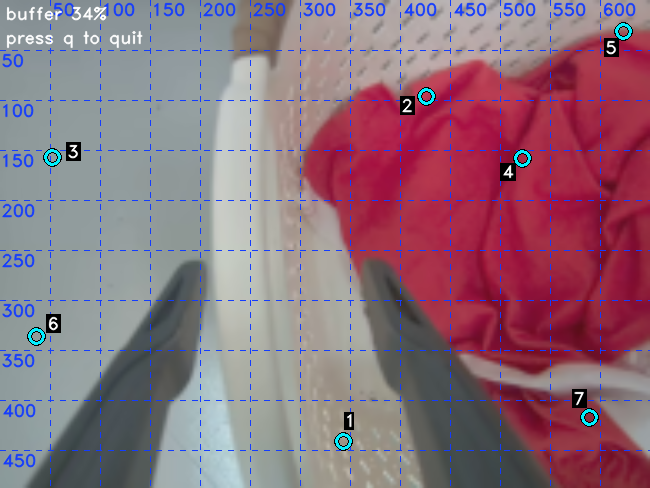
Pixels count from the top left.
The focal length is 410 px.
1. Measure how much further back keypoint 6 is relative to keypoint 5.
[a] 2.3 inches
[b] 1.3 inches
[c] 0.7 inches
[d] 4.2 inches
[b]
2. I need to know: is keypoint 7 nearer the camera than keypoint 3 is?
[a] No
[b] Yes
[b]
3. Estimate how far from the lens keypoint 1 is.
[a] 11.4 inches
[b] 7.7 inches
[b]
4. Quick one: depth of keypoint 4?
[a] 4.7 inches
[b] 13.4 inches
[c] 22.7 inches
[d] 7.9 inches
[d]
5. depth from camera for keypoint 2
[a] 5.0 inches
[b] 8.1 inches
[b]
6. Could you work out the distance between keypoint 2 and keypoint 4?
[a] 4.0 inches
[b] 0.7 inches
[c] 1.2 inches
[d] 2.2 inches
[d]
